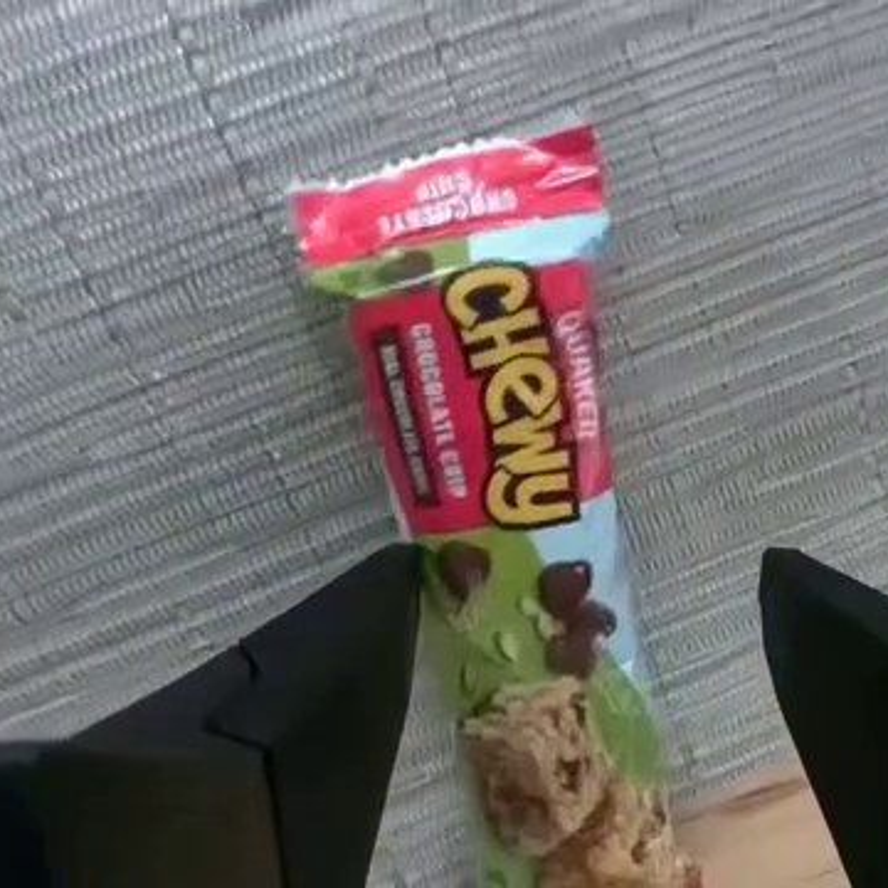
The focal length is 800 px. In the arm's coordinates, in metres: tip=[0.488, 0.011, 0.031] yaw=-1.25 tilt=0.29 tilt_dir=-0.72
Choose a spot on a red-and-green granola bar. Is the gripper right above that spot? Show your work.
Red-and-green granola bar: at (494, 529)
Going straight down, the gripper lands at: (602, 590)
Gap right in the picture: about -0.016 m
Gap up in the picture: about 0.012 m
Picture right, in the arm's axes = (cos(yaw), sin(yaw)) = (cos(-1.25), sin(-1.25)) = (0.315, -0.949)
Picture up, in the arm's axes = (-sin(yaw), cos(yaw)) = (0.949, 0.315)
Move = gap right * picture right + gap up * picture up = -0.016 * (0.315, -0.949) + 0.012 * (0.949, 0.315) = (0.006, 0.019) m
Goal = tip + move = (0.488, 0.011) + (0.006, 0.019) = (0.494, 0.030) m
Distance to move = sqrt(0.006^2 + 0.019^2) = 0.01992 m
Lined up (within 0.02 m)? 0.01992 < 0.02, so yes
